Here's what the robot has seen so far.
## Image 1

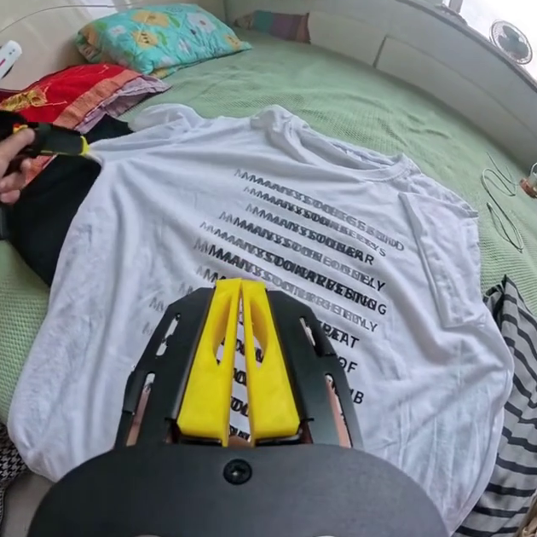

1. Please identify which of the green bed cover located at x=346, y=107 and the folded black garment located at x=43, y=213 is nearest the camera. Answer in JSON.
{"result": "folded black garment"}
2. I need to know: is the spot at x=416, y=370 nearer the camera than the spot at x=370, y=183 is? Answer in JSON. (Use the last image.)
{"result": true}
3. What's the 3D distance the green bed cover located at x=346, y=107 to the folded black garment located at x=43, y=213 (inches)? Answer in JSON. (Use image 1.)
{"result_in": 25.1}
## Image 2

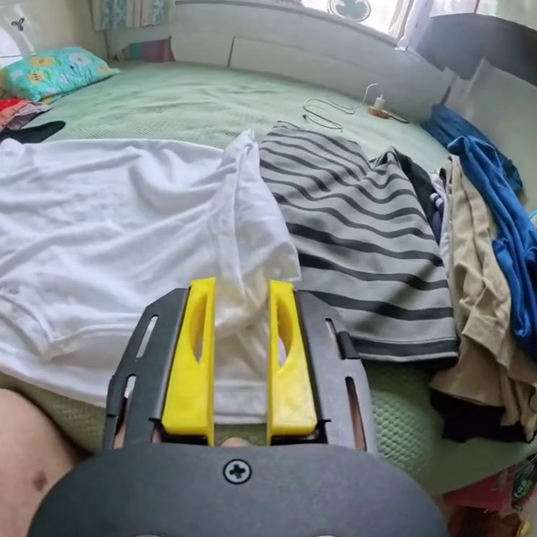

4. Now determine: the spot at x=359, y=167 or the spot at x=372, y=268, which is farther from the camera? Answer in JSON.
{"result": "spot at x=359, y=167"}
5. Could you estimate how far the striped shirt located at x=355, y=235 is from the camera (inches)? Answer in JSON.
{"result_in": 8.9}
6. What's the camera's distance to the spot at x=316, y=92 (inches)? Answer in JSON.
{"result_in": 35.8}
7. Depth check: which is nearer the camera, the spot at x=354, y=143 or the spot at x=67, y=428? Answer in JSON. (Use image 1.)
{"result": "spot at x=67, y=428"}
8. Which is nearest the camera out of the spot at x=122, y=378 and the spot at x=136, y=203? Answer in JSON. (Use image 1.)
{"result": "spot at x=122, y=378"}
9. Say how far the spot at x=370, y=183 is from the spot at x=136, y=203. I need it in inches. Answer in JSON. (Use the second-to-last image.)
{"result_in": 12.6}
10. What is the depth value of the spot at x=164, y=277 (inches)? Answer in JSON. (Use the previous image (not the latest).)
{"result_in": 8.8}
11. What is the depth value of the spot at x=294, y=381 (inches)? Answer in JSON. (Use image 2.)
{"result_in": 2.7}
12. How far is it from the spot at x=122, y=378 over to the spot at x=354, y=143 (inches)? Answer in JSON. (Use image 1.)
{"result_in": 19.4}
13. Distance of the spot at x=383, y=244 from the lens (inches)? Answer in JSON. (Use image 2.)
{"result_in": 9.0}
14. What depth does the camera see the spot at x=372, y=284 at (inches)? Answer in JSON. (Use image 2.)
{"result_in": 7.7}
